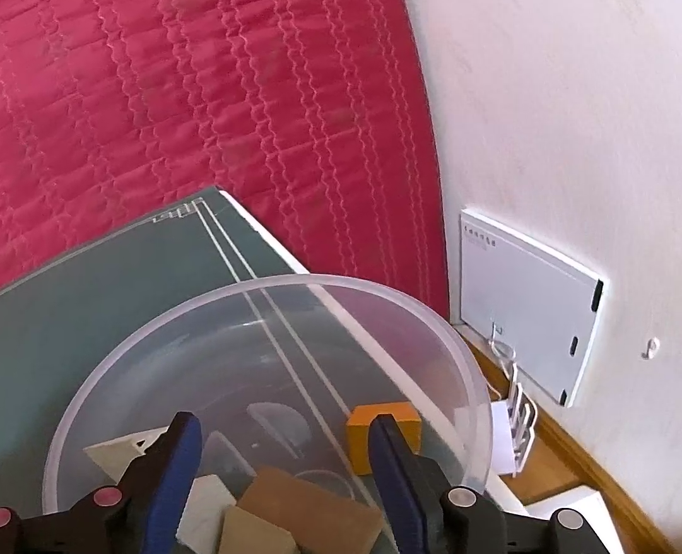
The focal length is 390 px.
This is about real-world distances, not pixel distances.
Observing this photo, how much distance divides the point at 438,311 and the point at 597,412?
525mm

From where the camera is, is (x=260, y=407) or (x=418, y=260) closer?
(x=260, y=407)

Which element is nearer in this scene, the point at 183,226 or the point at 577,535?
the point at 577,535

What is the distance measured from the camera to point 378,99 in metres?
0.749

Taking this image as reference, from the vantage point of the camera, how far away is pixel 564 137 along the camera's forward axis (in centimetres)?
55.7

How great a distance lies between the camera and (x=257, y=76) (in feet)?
2.059

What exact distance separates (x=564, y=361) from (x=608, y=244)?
28.2 cm

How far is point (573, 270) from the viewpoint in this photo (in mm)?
633

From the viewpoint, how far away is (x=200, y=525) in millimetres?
120

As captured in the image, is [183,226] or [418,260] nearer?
[183,226]

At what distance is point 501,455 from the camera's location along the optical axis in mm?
818

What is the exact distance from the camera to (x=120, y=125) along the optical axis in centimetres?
54.9

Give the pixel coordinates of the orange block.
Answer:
[359,441]

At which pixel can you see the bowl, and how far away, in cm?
(470, 371), 16.7 cm

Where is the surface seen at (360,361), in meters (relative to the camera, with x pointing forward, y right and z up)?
(0.230, 0.012, -0.050)

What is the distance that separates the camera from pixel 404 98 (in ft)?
2.548

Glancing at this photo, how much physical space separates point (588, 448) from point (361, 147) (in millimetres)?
826

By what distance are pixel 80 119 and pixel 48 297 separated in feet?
1.046

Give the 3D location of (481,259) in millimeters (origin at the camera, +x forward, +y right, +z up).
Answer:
(886, 334, 46)
